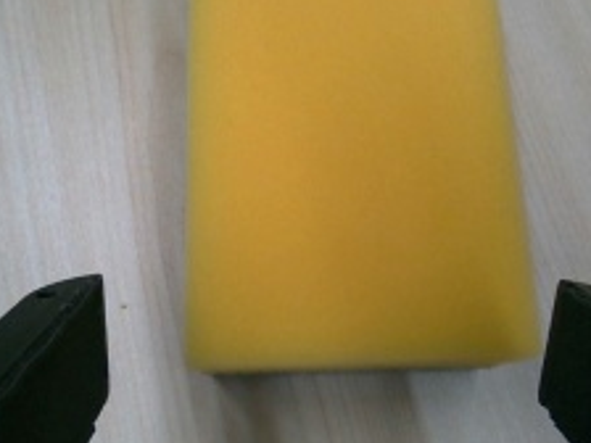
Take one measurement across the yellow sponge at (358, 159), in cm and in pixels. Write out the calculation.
Physical size: about 6.7 cm
Edge pixels: (191, 159), (513, 159)
Apparent size = 513 - 191 = 322 px
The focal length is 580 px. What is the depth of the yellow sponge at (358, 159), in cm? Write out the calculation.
Depth = focal length * physical size / apparent size = 580 * 6.7 / 322 = 12.1 cm
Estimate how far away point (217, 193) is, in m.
0.12
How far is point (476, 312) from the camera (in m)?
0.11
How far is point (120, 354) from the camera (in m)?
0.14
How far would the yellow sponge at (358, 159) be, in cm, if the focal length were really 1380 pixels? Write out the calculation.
Depth = focal length * physical size / apparent size = 1380 * 6.7 / 322 = 28.7 cm
